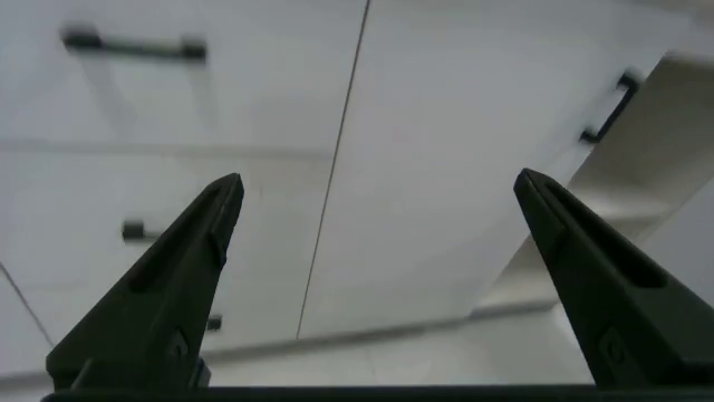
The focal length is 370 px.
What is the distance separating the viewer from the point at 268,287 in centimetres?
55.6

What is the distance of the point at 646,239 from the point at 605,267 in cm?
92.5

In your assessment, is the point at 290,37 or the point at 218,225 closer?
the point at 218,225

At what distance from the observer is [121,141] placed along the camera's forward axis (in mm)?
359

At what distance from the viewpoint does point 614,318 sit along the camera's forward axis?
80 millimetres

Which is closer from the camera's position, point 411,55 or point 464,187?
point 411,55

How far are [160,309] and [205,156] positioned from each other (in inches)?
13.61

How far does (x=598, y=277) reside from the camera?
0.09 m

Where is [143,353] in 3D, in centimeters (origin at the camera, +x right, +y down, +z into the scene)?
(-3.8, 2.6, 6.5)

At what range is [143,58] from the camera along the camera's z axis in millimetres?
314

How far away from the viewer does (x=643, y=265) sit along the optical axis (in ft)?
0.27

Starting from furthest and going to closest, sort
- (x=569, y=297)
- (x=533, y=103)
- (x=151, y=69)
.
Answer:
(x=533, y=103) → (x=151, y=69) → (x=569, y=297)

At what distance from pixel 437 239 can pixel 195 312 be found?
0.52 m

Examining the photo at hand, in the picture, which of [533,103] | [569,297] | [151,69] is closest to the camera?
[569,297]

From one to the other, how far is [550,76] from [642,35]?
11.3 centimetres

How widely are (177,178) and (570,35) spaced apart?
45.6 centimetres

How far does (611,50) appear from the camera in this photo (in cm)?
42.4

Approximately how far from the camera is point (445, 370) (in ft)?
2.69

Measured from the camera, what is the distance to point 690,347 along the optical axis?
0.213 ft

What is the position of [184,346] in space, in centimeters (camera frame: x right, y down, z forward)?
(-3.9, 3.2, 8.2)

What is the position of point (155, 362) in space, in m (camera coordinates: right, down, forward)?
(-0.038, 0.030, 0.068)

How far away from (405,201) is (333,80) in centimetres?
20.6
